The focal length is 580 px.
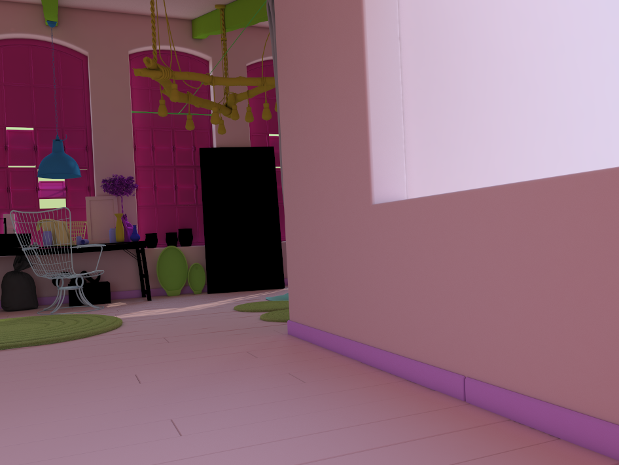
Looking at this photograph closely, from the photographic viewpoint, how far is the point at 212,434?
7.44 feet

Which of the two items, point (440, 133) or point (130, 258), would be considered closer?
point (440, 133)

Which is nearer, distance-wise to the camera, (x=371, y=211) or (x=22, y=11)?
(x=371, y=211)

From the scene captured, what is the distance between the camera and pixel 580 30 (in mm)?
4026

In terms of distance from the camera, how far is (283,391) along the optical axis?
9.40 ft

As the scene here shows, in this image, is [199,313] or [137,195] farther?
[137,195]

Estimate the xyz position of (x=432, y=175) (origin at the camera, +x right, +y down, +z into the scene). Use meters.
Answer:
(0.75, -0.34, 3.53)

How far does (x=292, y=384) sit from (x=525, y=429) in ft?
4.02

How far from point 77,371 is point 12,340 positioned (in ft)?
4.55

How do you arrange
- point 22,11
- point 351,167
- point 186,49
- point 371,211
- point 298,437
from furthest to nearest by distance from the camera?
point 186,49
point 22,11
point 351,167
point 371,211
point 298,437

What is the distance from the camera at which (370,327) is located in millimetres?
3345

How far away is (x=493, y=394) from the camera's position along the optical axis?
236cm

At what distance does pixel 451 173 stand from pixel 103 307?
16.9 feet

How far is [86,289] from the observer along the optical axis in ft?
25.2

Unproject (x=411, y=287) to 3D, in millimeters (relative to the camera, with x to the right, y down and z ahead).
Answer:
(515, 280, 2928)

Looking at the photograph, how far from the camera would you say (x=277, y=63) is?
4568 millimetres

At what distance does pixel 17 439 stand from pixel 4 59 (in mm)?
7249

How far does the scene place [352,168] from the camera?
11.4 feet

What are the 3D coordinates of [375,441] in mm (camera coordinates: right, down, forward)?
(242, 763, 2101)

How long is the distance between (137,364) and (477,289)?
2266mm

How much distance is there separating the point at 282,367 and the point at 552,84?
8.47ft

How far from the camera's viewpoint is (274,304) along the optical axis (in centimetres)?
638

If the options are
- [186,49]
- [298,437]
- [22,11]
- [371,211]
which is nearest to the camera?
[298,437]
